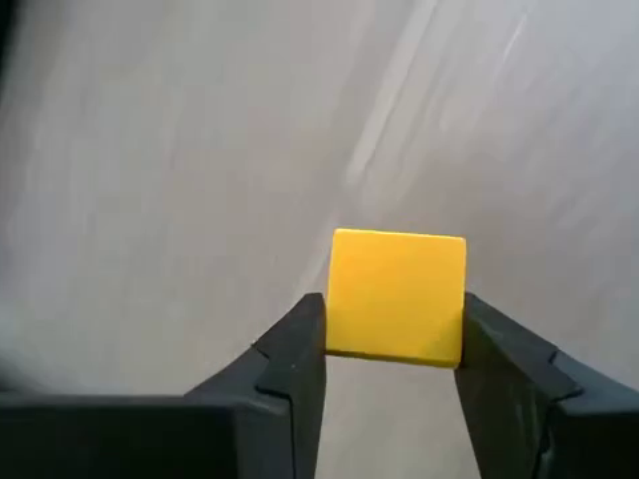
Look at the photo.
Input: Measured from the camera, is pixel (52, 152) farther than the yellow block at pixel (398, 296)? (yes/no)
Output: yes
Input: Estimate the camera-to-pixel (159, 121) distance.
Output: 20 cm
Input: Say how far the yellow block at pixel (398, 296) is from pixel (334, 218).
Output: 10 cm
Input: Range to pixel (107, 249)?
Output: 22 cm
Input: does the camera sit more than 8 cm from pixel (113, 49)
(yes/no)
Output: yes
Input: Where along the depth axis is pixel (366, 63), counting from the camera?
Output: 17 cm
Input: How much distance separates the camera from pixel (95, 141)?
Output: 21 cm
